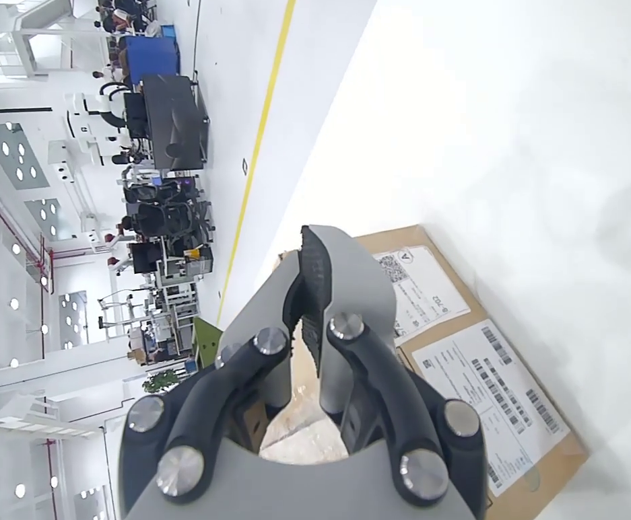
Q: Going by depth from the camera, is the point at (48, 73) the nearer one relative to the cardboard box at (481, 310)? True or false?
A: false
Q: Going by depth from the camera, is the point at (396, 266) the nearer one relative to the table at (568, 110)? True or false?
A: false
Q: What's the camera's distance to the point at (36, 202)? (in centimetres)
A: Maybe 616.9 cm.
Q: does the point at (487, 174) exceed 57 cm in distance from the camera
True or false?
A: false
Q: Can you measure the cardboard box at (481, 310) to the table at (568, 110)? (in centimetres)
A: Roughly 16.9 cm.
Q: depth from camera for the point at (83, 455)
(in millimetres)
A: The point at (83, 455) sits about 5889 mm away.
